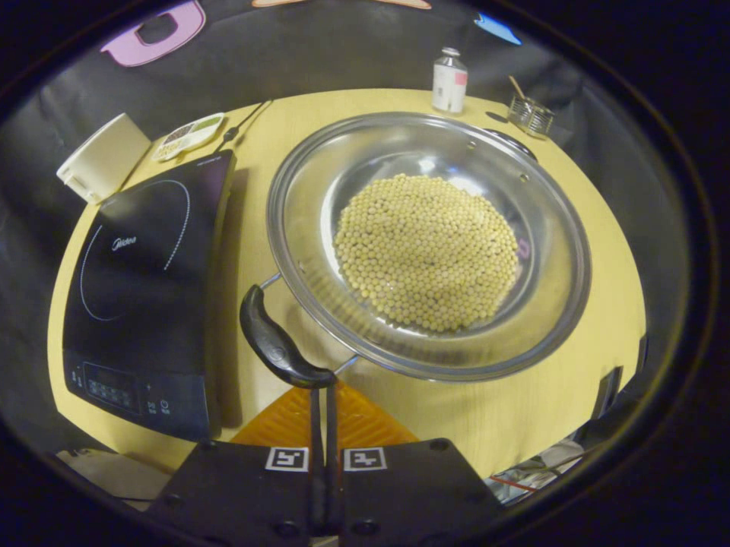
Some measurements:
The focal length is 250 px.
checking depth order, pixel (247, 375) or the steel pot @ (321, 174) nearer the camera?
pixel (247, 375)
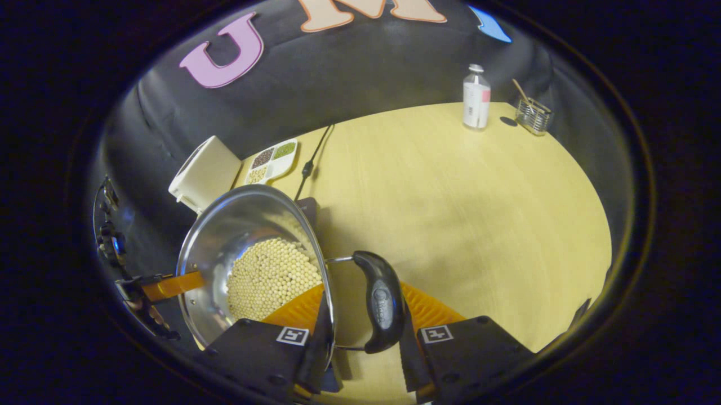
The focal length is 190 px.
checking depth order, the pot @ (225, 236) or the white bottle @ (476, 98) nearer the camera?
the pot
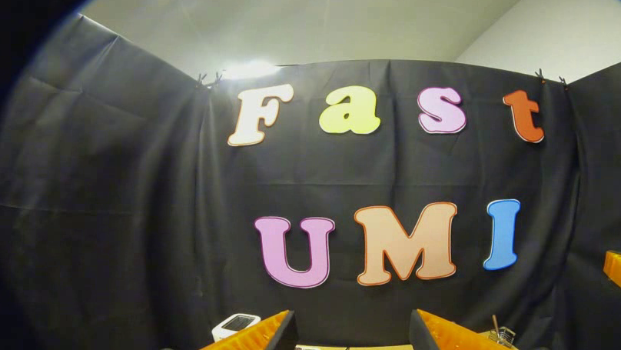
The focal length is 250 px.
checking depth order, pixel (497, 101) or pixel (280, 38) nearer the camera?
pixel (497, 101)
